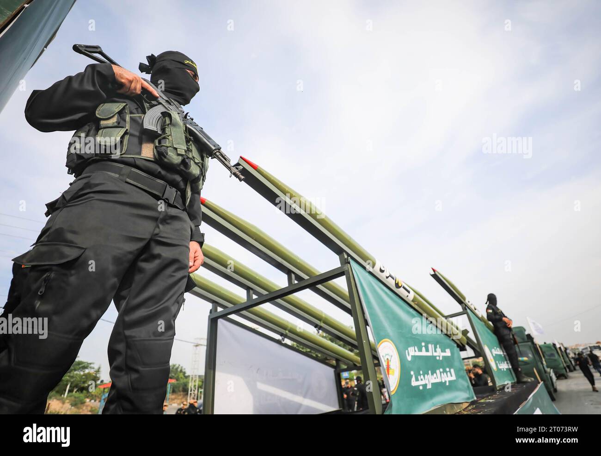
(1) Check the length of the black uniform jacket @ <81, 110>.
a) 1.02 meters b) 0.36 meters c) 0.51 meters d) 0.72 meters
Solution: d) 0.72 meters
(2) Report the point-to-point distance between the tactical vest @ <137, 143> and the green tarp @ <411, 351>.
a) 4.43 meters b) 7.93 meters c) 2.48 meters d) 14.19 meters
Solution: c) 2.48 meters
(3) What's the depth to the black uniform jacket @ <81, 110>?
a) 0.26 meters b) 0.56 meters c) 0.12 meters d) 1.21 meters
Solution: d) 1.21 meters
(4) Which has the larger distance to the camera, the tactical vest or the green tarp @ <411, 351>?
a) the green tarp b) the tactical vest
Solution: a) the green tarp
